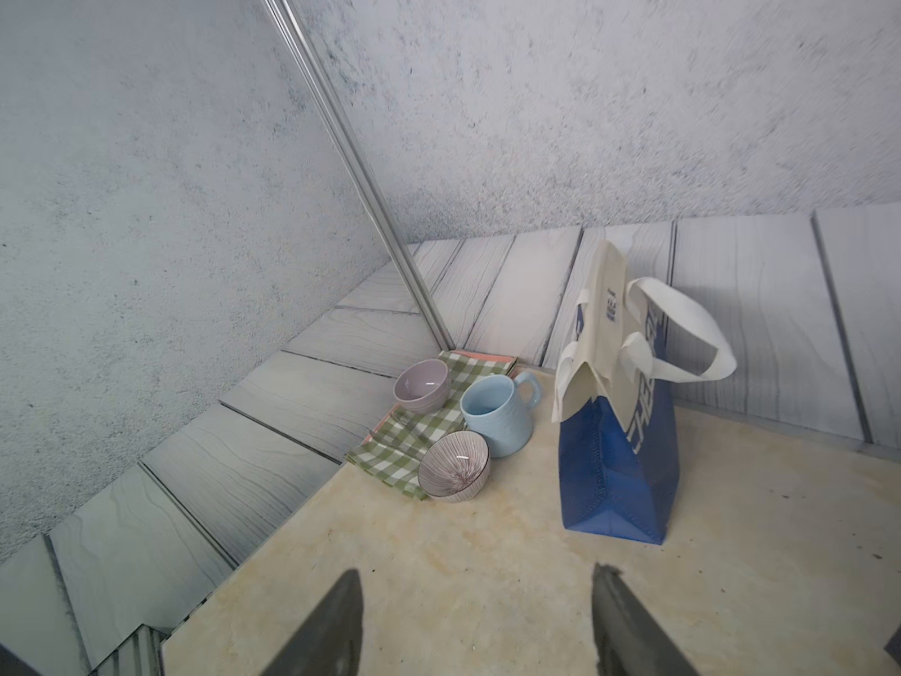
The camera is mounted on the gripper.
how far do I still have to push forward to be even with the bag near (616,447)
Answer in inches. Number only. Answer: 9.5
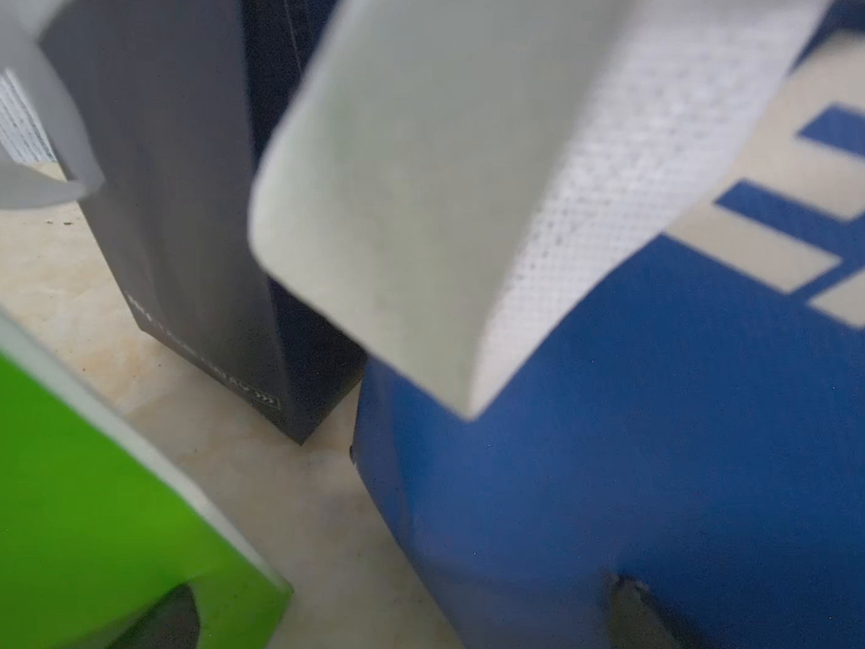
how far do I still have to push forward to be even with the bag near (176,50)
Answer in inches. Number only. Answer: 2.4
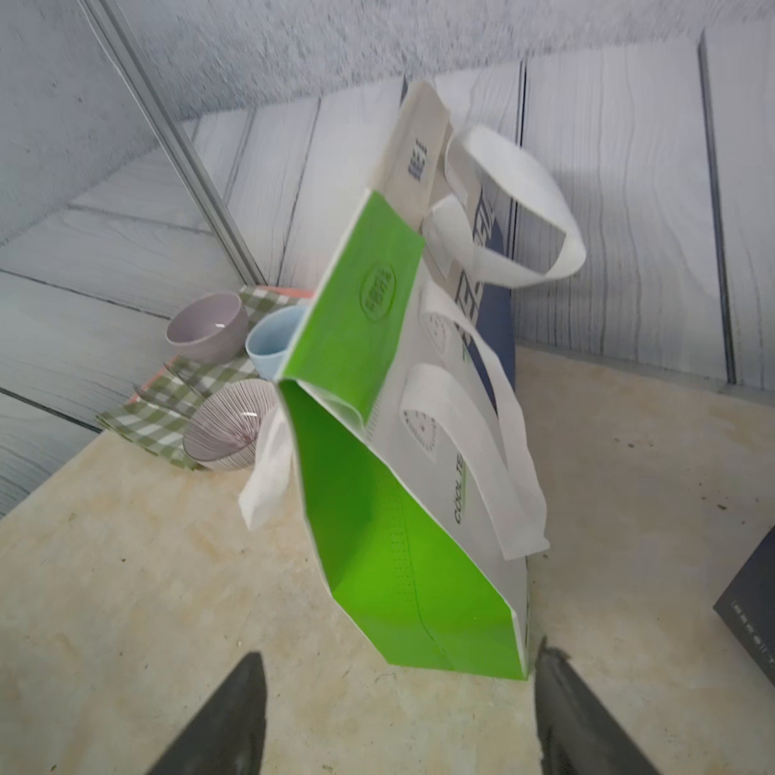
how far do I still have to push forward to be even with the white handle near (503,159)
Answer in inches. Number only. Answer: 10.3
